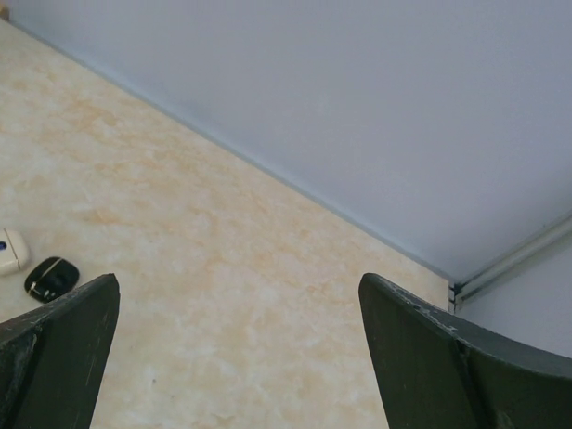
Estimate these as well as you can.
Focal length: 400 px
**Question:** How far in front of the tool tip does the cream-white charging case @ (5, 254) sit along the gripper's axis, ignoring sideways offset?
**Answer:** Around 0.176m.

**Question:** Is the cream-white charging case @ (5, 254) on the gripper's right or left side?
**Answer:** Left.

